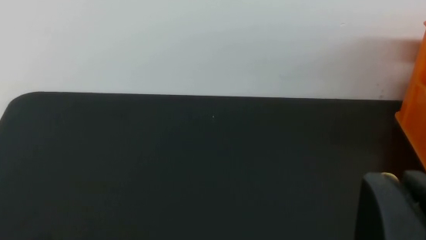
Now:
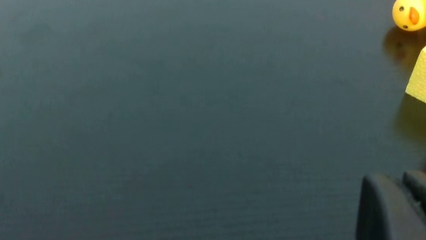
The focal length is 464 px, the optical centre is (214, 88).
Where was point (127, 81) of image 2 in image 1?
out of view
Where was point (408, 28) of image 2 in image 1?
out of view
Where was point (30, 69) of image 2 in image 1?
out of view
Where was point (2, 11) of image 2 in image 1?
[10, 212]
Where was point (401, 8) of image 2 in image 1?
hidden
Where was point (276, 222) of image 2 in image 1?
out of view
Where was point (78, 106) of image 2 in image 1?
out of view
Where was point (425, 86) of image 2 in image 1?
out of view
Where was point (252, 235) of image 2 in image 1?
out of view
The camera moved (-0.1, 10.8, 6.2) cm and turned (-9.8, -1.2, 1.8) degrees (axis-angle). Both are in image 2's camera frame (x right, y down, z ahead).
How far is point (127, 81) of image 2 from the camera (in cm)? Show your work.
Match in image 1: out of view, so can't triangulate
Depth by eye ≈ 31.9 cm
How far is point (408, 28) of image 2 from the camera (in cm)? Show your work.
Match in image 1: out of view, so can't triangulate
Depth by eye ≈ 36.5 cm
